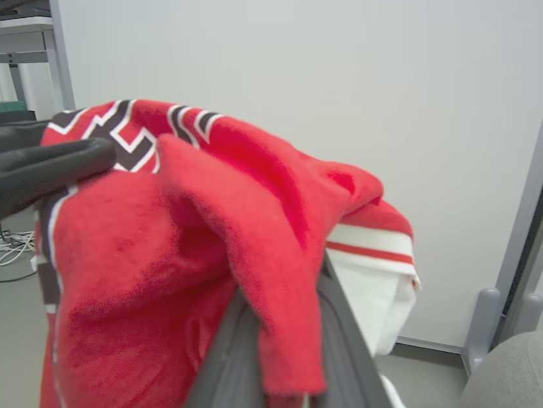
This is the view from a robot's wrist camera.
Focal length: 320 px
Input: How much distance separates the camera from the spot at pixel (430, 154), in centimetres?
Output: Maybe 56.3 centimetres.
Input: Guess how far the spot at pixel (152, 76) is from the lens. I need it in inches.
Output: Close to 27.1 inches.
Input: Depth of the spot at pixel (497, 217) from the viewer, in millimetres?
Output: 560 millimetres.
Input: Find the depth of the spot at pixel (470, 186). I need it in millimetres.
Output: Depth: 558 millimetres.
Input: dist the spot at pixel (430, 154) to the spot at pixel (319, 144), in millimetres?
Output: Approximately 206 millimetres.
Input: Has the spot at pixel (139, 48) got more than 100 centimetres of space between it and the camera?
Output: no
